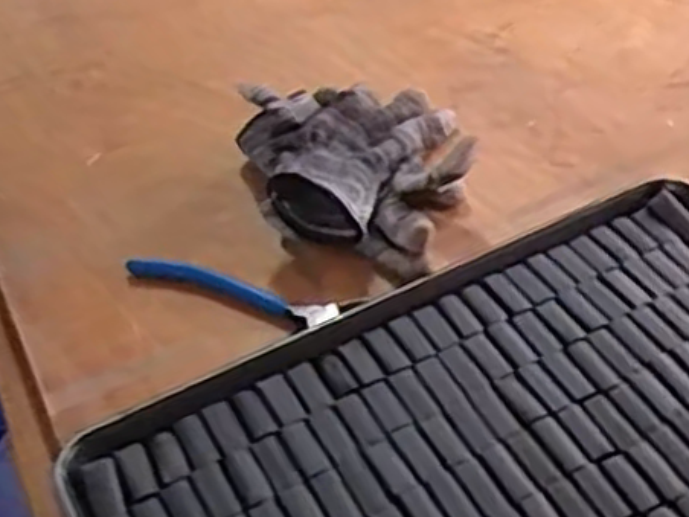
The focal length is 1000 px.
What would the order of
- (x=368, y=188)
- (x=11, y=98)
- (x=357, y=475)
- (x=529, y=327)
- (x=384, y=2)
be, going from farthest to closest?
(x=384, y=2)
(x=11, y=98)
(x=368, y=188)
(x=529, y=327)
(x=357, y=475)

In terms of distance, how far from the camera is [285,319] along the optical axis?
57.5 centimetres

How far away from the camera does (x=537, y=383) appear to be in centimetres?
51.1

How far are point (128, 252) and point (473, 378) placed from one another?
0.233 m

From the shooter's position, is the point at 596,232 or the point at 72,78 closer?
the point at 596,232

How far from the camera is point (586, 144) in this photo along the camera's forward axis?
0.681 m

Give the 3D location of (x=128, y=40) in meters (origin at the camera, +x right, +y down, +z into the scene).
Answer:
(-0.168, -0.172, 0.806)

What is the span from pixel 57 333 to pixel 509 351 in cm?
25.0

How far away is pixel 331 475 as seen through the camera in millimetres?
486

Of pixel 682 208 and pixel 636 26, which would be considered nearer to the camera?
pixel 682 208

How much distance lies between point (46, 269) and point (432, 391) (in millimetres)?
249

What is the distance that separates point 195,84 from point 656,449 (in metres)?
0.442

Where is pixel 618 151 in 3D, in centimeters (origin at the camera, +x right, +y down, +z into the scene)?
(18.7, -7.3, 67.2)

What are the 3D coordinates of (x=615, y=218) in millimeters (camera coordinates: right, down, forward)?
(164, -24, 597)

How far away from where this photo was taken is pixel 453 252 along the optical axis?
1.986 ft

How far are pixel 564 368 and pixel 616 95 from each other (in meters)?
0.284

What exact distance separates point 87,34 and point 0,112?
104mm

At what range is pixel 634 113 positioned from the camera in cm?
70.1

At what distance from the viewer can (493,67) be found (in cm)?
75.6

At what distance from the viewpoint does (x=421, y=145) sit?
2.161 feet

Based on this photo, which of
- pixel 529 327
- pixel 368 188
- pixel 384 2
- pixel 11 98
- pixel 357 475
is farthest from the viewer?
pixel 384 2

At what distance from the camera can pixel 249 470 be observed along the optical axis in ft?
1.614

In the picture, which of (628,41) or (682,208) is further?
(628,41)
